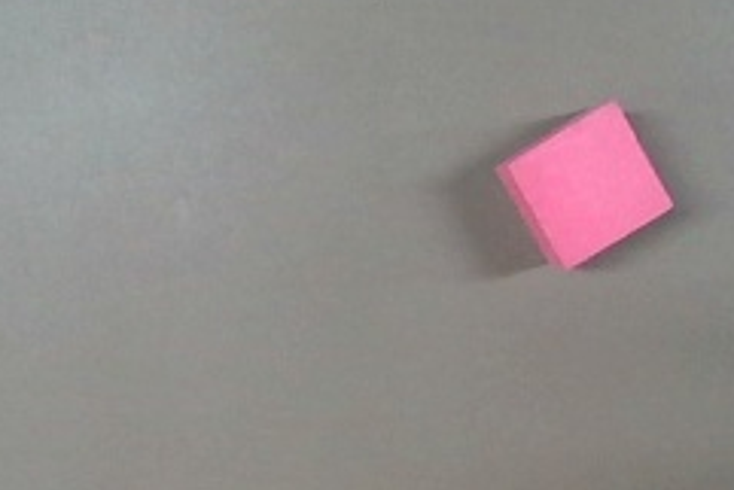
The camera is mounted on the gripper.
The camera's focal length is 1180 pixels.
object width the pink cube	64 millimeters
depth to the pink cube	564 millimeters
